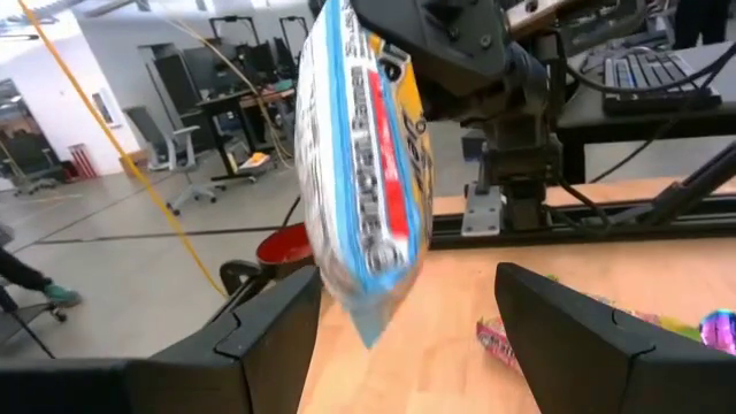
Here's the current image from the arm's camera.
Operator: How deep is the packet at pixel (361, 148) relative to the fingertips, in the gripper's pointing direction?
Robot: 1.9 centimetres forward.
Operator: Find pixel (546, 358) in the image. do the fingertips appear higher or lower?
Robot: In the image, the fingertips appear higher than pixel (546, 358).
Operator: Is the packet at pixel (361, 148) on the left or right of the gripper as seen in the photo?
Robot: Pretty sure it's left.
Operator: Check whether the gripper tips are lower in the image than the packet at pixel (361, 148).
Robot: Yes.
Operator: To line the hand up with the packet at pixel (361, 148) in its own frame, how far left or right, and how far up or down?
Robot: Shift 1.3 centimetres left and 3.4 centimetres up.
